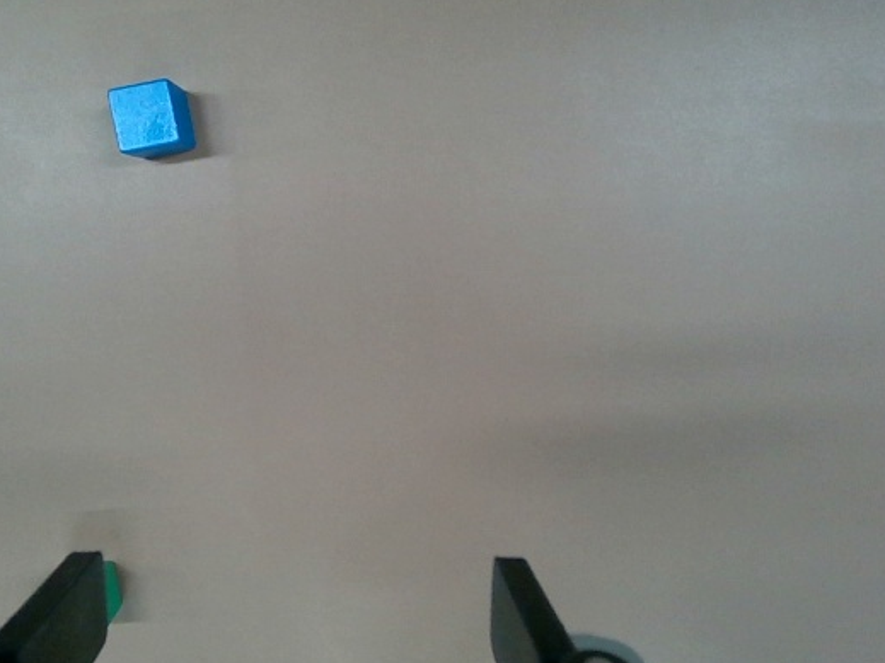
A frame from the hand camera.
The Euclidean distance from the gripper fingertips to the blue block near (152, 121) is 43 centimeters.
